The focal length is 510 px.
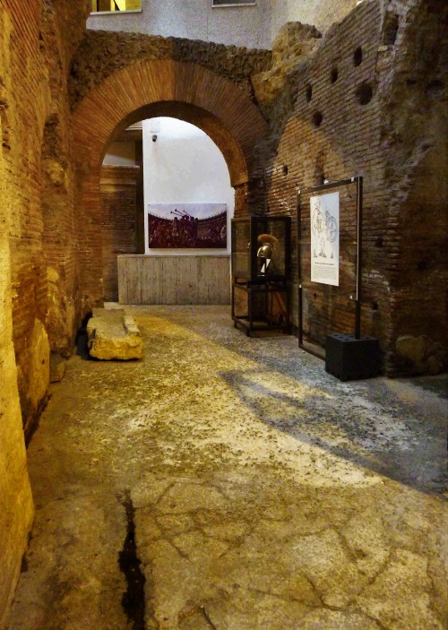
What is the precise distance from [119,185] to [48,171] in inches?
320

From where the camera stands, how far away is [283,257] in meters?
7.48

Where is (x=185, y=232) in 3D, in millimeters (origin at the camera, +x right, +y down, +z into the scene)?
(-889, -1925, 11812)

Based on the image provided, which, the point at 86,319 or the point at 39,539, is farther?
the point at 86,319

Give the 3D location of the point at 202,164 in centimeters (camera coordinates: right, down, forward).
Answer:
(-51, -350, 1177)

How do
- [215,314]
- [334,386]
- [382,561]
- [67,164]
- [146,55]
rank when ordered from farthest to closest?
[215,314] → [146,55] → [67,164] → [334,386] → [382,561]

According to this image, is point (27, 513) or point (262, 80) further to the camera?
point (262, 80)

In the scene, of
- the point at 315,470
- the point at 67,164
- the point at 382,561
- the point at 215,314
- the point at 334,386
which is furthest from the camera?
the point at 215,314

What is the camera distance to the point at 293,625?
5.96 ft

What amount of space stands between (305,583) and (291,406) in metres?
2.22

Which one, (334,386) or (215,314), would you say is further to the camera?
(215,314)

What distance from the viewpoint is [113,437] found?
3.56 metres

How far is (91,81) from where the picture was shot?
24.5 feet

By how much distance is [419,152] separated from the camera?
15.6 feet

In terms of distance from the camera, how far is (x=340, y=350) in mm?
4910

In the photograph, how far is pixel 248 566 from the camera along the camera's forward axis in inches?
84.3

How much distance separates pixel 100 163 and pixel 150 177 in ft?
13.5

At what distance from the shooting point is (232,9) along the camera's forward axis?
13.6m

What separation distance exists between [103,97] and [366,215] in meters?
4.61

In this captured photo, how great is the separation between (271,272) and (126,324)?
2398 mm

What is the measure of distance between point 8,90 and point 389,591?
11.0 feet

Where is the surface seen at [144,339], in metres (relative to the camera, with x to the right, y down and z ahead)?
(-1.12, 0.34, 7.18)

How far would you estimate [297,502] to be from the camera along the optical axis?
2.68 metres
